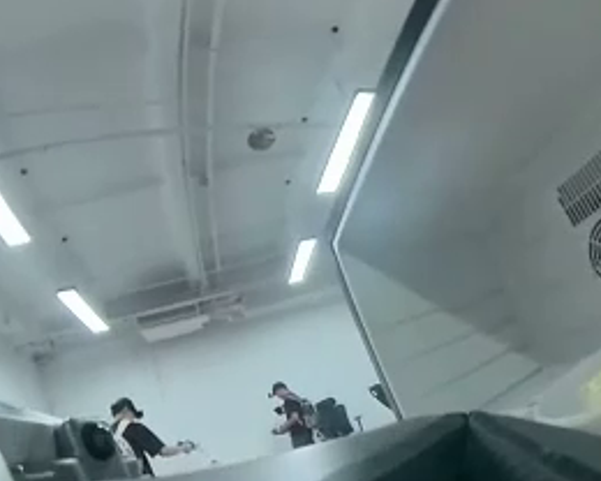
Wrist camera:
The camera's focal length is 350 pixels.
depth of the spot at pixel (449, 350)
[meters] 0.34 metres.
Can you measure the spot at pixel (389, 274) to the spot at pixel (260, 410)? [meters] 4.81 metres.
What is the distance between the camera and the spot at pixel (327, 47)? [meters] 2.71 metres.
Depth to the spot at pixel (377, 158), please. [meters] 0.26 metres.
Tell me the distance between the camera and the spot at pixel (389, 274). [meters] 0.38 metres.
How far is the spot at pixel (257, 70) from me, looking through this camera? [meters] 2.78 metres.
What distance is the spot at pixel (290, 352) from the camera at? [meters] 4.93 metres.
Say the depth of the spot at pixel (260, 410). [meters] 4.62 metres.
